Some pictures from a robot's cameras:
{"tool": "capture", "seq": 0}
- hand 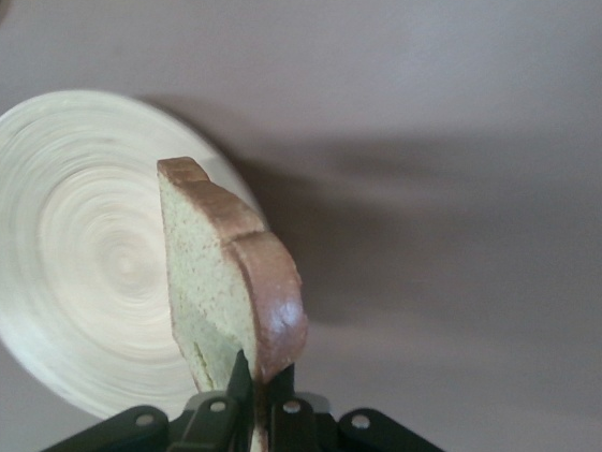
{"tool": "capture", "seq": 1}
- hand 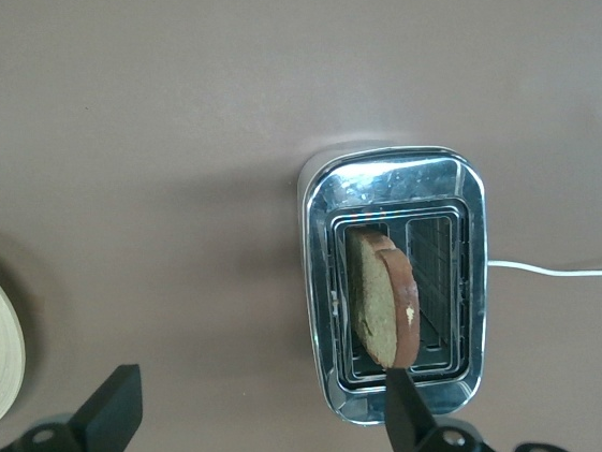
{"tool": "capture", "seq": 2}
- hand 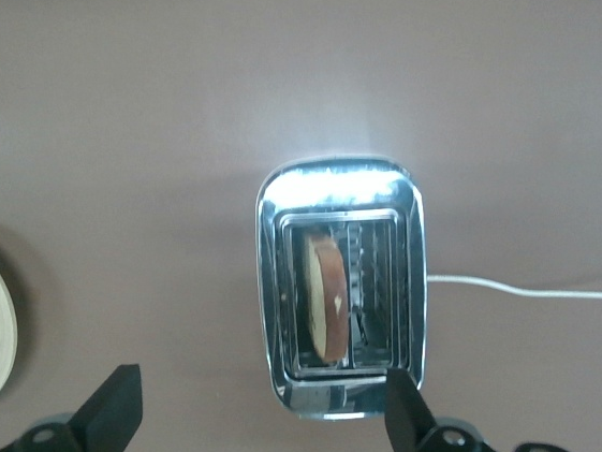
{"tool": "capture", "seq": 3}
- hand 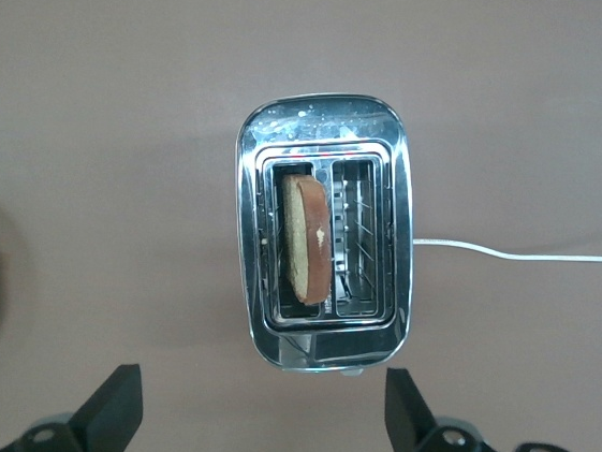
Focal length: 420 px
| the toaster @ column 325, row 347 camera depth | 0.378 m |
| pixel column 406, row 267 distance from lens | 0.373 m |
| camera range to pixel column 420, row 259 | 0.553 m |
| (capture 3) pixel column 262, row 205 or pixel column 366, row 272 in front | Pixel column 262, row 205 |
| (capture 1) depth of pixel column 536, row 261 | 0.546 m |
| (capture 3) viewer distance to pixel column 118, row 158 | 0.535 m |
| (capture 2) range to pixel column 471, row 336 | 0.570 m |
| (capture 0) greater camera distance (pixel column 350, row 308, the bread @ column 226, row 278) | Pixel column 350, row 308 |
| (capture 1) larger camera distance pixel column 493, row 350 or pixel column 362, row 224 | Pixel column 493, row 350 |
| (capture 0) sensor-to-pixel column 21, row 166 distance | 0.346 m |
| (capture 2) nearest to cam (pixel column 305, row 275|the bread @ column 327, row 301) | The bread @ column 327, row 301 |
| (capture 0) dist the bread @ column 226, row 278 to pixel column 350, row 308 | 0.196 m |
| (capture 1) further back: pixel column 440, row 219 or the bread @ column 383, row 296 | Pixel column 440, row 219 |
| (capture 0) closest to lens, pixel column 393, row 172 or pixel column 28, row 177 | Pixel column 393, row 172 |
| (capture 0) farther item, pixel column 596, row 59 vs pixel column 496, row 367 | Pixel column 496, row 367 |
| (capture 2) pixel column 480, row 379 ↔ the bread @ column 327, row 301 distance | 0.372 m |
